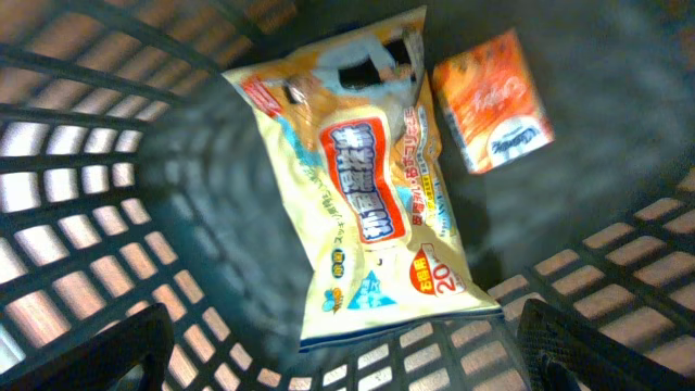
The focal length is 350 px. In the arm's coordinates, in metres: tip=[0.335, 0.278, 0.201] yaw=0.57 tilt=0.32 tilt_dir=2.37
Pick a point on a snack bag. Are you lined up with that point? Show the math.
Snack bag: at (339, 98)
Where the gripper would land: (362, 222)
Offset right in the picture ≈ -0.015 m
Offset up in the picture ≈ 0.075 m
Picture right, in the arm's axes = (cos(yaw), sin(yaw)) = (cos(0.57), sin(0.57)) = (0.842, 0.540)
Picture up, in the arm's axes = (-sin(yaw), cos(yaw)) = (-0.540, 0.842)
Move = offset right * picture right + offset up * picture up = -0.015 * (0.842, 0.540) + 0.075 * (-0.540, 0.842) = (-0.053, 0.055) m
New position = tip + move = (0.335, 0.278) + (-0.053, 0.055) = (0.282, 0.333) m
Distance to move = sqrt((-0.053)^2 + 0.055^2) = 0.076 m
Lined up (within 0.02 m)? 0.076 >= 0.02, so no
